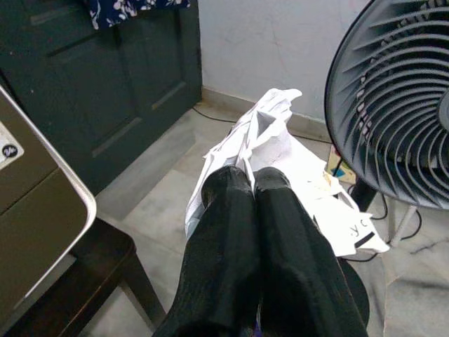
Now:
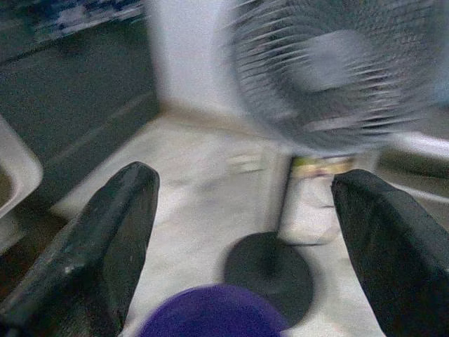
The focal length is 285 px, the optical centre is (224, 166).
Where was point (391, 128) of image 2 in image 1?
out of view
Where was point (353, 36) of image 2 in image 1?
out of view
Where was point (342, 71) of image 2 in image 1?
out of view
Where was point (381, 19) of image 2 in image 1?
out of view
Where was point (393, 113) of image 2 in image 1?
out of view
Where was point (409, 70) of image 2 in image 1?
out of view
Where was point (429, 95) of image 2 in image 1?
out of view
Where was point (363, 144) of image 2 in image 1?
out of view
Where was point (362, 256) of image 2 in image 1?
on the gripper
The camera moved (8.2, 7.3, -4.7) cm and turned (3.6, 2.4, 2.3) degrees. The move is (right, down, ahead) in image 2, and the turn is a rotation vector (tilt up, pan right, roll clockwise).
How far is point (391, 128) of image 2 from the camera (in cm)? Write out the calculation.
In image 1: out of view, so can't triangulate
Depth by eye: about 33.1 cm
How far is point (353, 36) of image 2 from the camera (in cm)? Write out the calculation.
In image 1: out of view, so can't triangulate
Depth by eye: about 30.1 cm
